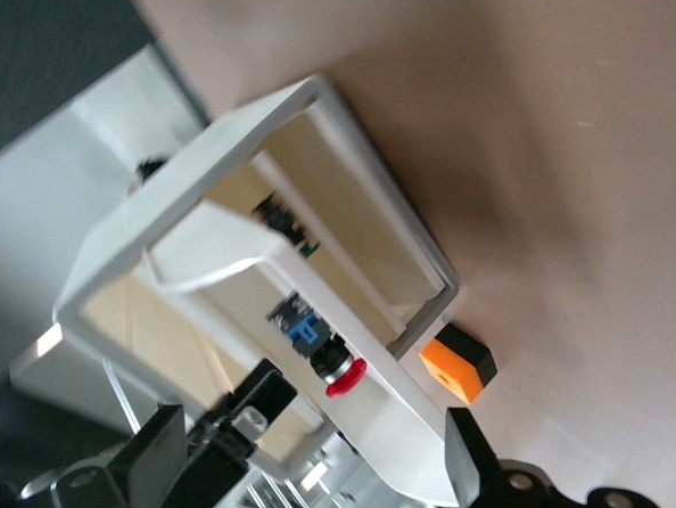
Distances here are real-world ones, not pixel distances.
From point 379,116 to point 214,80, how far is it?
0.380 meters

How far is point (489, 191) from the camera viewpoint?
32.7 cm

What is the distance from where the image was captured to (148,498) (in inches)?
4.79

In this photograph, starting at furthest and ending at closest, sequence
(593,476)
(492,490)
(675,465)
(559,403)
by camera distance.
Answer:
1. (593,476)
2. (559,403)
3. (675,465)
4. (492,490)

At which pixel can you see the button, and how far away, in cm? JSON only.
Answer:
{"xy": [327, 352], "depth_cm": 32.0}

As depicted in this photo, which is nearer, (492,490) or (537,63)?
(492,490)

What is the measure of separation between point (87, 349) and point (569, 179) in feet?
1.182

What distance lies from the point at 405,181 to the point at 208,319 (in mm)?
220

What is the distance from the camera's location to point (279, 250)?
0.216 m

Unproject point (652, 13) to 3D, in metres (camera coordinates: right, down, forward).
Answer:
(0.119, -0.091, 0.166)

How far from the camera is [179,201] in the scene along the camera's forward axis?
1.131 feet

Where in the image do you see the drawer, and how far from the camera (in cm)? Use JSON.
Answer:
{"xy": [374, 361], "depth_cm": 26.0}

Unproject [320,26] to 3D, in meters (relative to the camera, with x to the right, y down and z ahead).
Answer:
(-0.014, -0.177, 0.346)

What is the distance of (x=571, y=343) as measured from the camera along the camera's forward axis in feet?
1.292

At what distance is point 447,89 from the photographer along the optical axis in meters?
0.283

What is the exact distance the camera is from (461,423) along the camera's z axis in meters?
0.134

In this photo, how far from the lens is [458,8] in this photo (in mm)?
233

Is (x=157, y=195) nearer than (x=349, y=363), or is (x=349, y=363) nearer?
(x=349, y=363)

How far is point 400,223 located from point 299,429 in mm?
241

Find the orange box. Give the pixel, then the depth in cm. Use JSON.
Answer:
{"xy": [458, 361], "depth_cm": 59.6}
